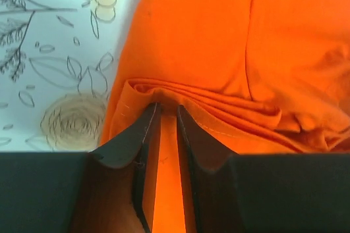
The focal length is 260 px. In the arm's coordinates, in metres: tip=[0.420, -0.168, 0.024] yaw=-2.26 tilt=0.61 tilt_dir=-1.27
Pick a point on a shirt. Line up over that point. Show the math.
Shirt: pixel (227, 18)
Spot straight below the gripper: (166, 109)
Offset right in the picture ~ 0.034 m
Offset up in the picture ~ 0.050 m
Picture right, in the arm's axes = (cos(yaw), sin(yaw)) = (cos(-2.26), sin(-2.26)) = (-0.636, -0.772)
Picture up, in the arm's axes = (-sin(yaw), cos(yaw)) = (0.772, -0.636)
Move = offset right * picture right + offset up * picture up = 0.034 * (-0.636, -0.772) + 0.050 * (0.772, -0.636) = (0.017, -0.058) m
Target = tip + move = (0.420, -0.168) + (0.017, -0.058) = (0.437, -0.226) m
Distance to move = sqrt(0.017**2 + (-0.058)**2) = 0.060 m
Lined up to begin with (within 0.02 m)? 0.060 >= 0.02, so no
